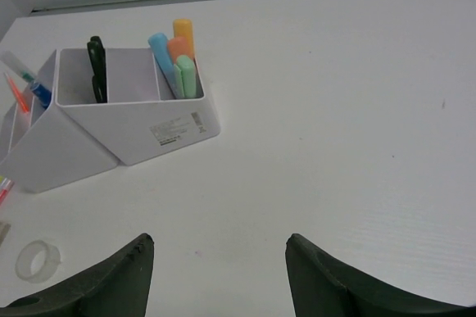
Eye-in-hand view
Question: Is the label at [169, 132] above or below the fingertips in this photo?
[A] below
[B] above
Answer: B

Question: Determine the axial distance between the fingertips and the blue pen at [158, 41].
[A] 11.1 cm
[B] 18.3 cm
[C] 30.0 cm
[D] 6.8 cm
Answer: C

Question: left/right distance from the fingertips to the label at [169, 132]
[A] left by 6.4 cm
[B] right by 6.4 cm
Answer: A

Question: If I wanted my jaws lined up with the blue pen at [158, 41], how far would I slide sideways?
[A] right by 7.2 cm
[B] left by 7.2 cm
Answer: B

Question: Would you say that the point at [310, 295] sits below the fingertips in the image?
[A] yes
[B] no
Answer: A

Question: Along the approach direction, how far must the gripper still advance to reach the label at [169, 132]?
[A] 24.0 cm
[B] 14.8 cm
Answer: A

